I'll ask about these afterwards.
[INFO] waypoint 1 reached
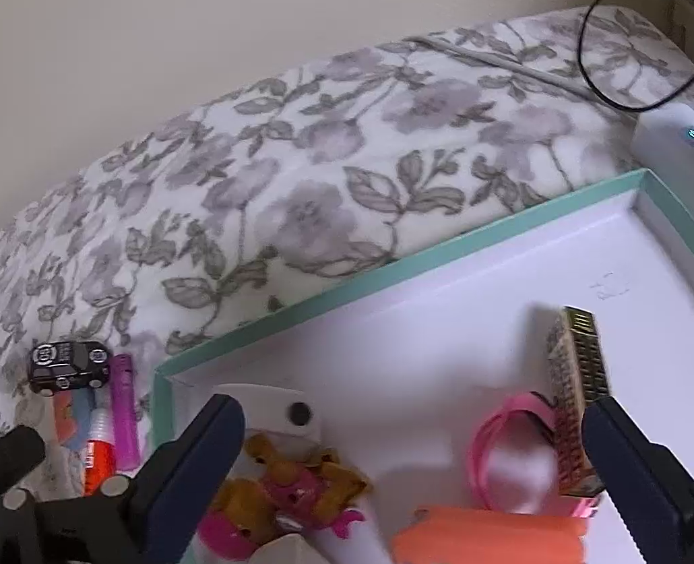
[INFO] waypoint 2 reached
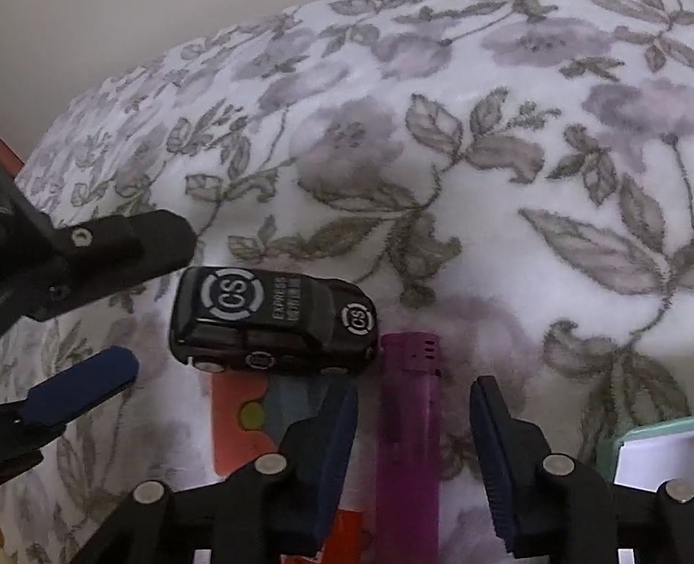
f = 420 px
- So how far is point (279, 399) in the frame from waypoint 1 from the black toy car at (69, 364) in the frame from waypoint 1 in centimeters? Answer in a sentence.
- The straight-line distance between point (279, 399) in the frame from waypoint 1 and the black toy car at (69, 364) in the frame from waypoint 1 is 18.8 cm.
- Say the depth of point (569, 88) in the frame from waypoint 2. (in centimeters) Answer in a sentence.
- Point (569, 88) in the frame from waypoint 2 has a depth from the camera of 16.7 cm.
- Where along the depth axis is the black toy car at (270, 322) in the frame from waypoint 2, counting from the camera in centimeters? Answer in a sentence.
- The estimated depth of the black toy car at (270, 322) in the frame from waypoint 2 from the camera is 12.4 cm.
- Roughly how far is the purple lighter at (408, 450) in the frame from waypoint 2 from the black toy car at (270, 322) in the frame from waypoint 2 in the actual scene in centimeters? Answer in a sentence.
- The purple lighter at (408, 450) in the frame from waypoint 2 and the black toy car at (270, 322) in the frame from waypoint 2 are 5.7 cm apart.
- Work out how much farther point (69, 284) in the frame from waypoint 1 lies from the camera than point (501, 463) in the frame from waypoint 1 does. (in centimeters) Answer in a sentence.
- Taking point (501, 463) in the frame from waypoint 1 as the reference, point (69, 284) in the frame from waypoint 1 is farther away by 19.1 cm.
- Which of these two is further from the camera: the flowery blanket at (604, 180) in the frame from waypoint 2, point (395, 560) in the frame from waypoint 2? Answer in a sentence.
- Comparing the flowery blanket at (604, 180) in the frame from waypoint 2 with point (395, 560) in the frame from waypoint 2, the object at greater depth is the flowery blanket at (604, 180) in the frame from waypoint 2.
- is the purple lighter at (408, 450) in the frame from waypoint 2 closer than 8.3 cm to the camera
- no
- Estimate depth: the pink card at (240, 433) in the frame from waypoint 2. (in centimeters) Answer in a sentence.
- The pink card at (240, 433) in the frame from waypoint 2 appears at a camera distance of 13.5 cm.
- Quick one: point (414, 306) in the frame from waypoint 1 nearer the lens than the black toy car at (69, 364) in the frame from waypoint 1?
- yes
